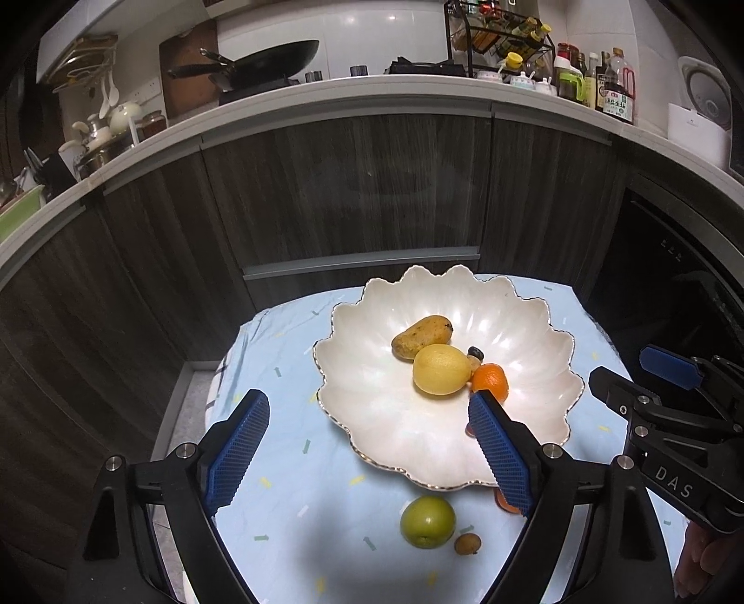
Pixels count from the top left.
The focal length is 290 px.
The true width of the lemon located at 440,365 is 6.0 cm.
